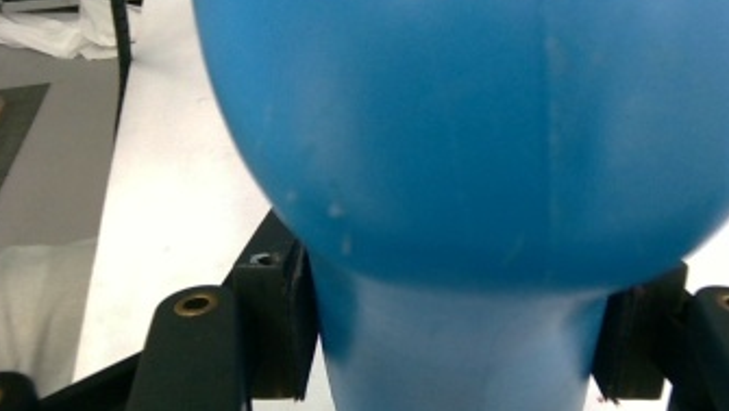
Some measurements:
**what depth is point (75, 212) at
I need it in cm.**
Point (75, 212) sits about 121.8 cm away.

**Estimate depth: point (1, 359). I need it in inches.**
Point (1, 359) sits about 15.3 in away.

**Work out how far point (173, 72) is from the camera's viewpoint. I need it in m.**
Its depth is about 0.409 m.

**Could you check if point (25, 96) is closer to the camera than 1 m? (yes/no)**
no

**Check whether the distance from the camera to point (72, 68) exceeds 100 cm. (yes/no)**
yes

